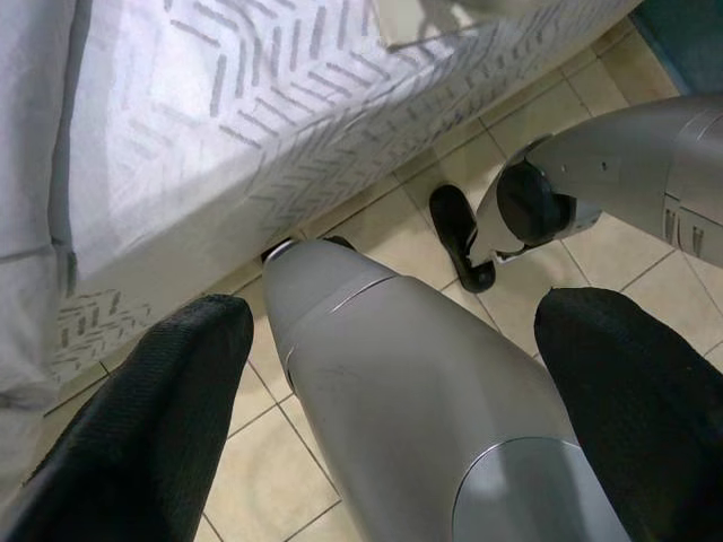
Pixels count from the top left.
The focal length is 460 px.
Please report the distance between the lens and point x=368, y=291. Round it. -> Around 20 cm.
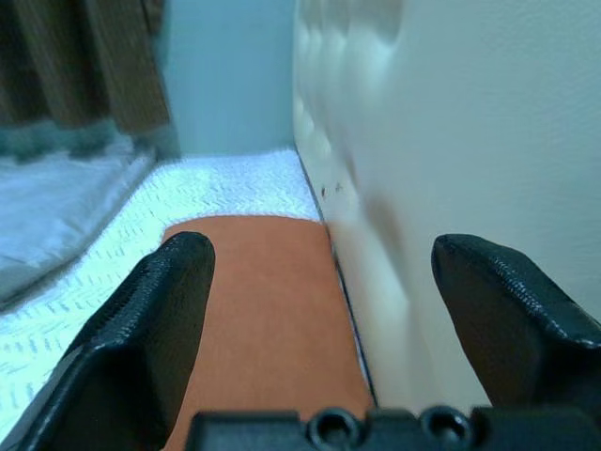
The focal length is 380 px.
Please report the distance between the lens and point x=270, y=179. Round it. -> Around 86 cm.
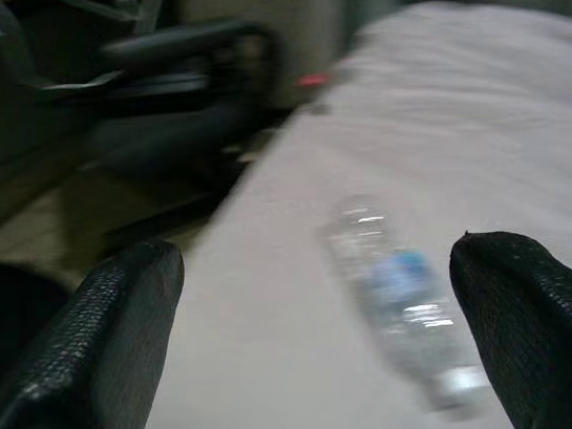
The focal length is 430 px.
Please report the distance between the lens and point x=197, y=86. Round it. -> Around 82 cm.
